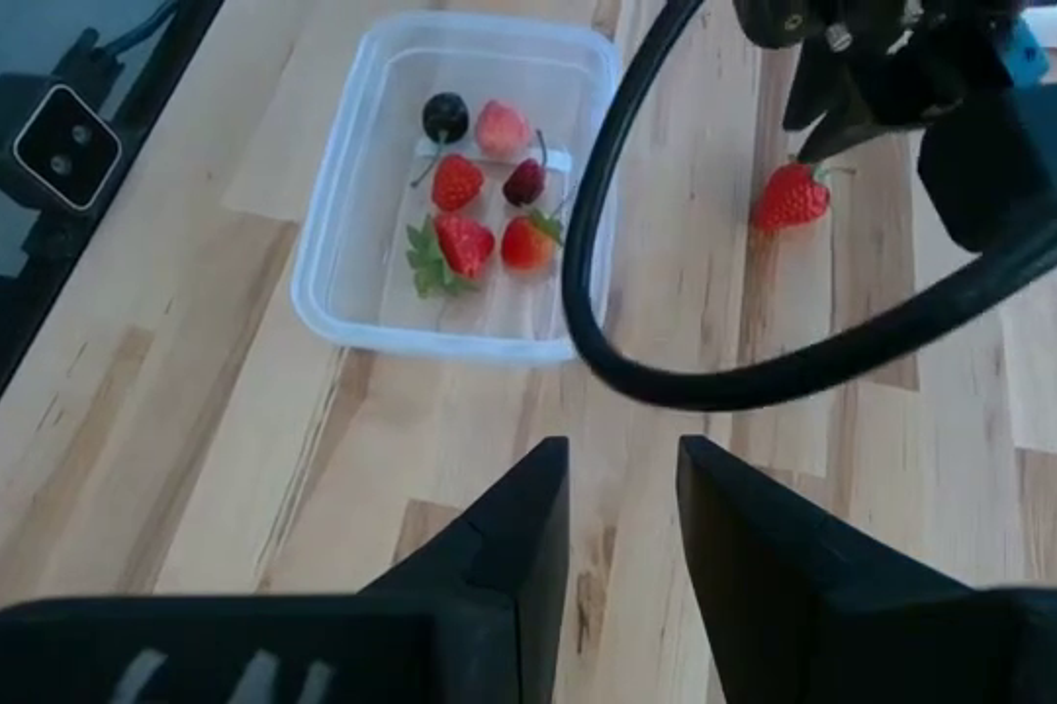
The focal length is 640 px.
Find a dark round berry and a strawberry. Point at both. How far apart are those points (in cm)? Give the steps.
Dark round berry: pixel (445, 116), depth: about 32.1 cm
Strawberry: pixel (505, 133), depth: about 31.9 cm
Difference in the image plane: about 3.3 cm
Depth difference = 32.1 - 31.9 = 0.2 cm
Straight-line distance = sqrt(difference in the image plane^2 + depth difference^2) = sqrt(3.3^2 + 0.2^2) = 3.3 cm
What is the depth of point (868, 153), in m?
0.342
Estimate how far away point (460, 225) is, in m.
0.296
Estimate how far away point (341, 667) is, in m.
0.036
